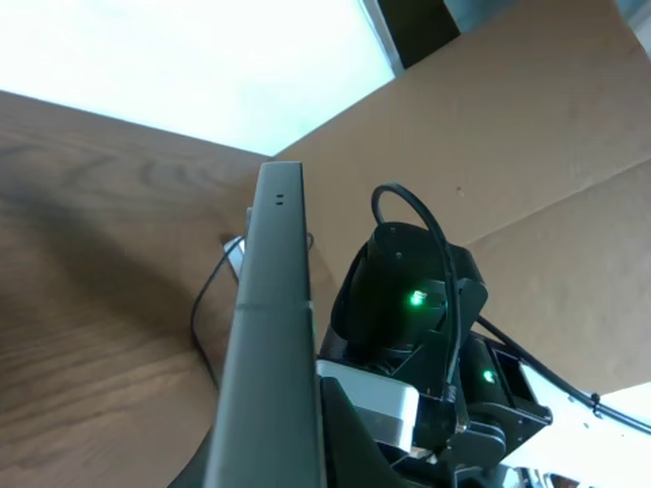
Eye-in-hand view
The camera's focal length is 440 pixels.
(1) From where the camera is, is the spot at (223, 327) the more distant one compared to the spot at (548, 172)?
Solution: No.
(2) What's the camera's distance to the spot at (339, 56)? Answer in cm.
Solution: 77.3 centimeters.
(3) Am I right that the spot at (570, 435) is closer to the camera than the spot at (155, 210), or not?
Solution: Yes.
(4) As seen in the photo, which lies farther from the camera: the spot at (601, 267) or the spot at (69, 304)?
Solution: The spot at (601, 267).
